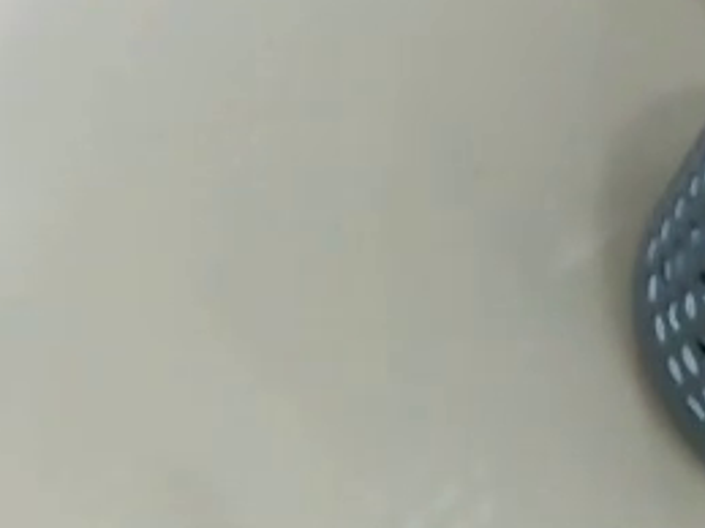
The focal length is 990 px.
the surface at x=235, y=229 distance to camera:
47 cm.
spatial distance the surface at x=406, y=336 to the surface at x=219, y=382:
9 cm.
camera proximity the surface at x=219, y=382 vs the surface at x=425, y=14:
The surface at x=219, y=382.
